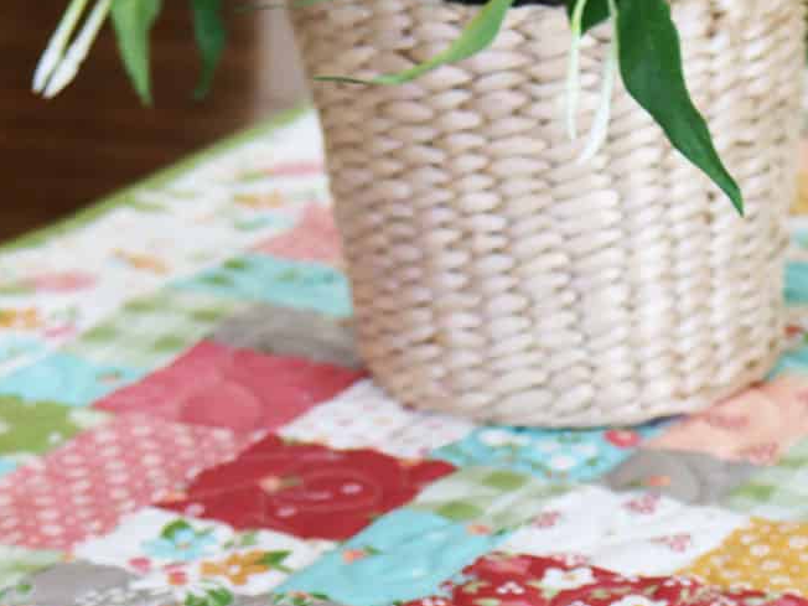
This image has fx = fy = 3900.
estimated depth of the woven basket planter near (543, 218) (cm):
106.3
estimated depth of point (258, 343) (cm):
118.9
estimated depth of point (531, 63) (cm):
103.2
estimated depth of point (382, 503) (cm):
107.4
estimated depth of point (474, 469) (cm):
109.0
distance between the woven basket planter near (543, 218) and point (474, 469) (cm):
7.5
